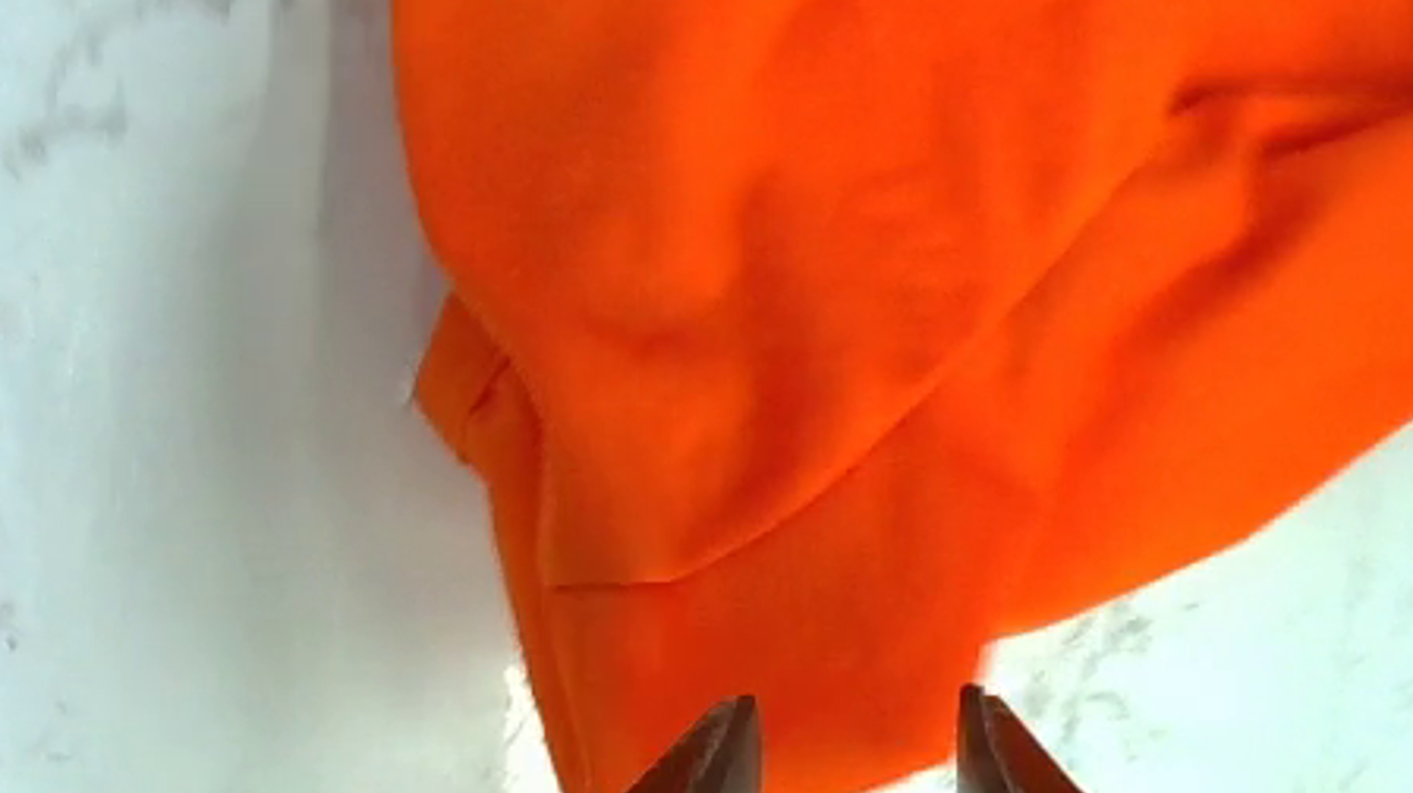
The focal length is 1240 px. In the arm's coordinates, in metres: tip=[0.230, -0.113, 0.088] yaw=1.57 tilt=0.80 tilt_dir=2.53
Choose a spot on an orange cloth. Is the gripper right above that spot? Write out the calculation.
Orange cloth: at (948, 209)
Spot straight below the gripper: (661, 608)
Gap right in the picture: about 0.064 m
Gap up in the picture: about 0.064 m
Picture right, in the arm's axes = (cos(yaw), sin(yaw)) = (cos(1.57), sin(1.57)) = (0.001, 1.000)
Picture up, in the arm's axes = (-sin(yaw), cos(yaw)) = (-1.000, 0.001)
Move = gap right * picture right + gap up * picture up = 0.064 * (0.001, 1.000) + 0.064 * (-1.000, 0.001) = (-0.064, 0.064) m
Goal = tip + move = (0.230, -0.113) + (-0.064, 0.064) = (0.166, -0.049) m
Distance to move = sqrt((-0.064)^2 + 0.064^2) = 0.091 m
Lined up (within 0.02 m)? 0.091 >= 0.02, so no
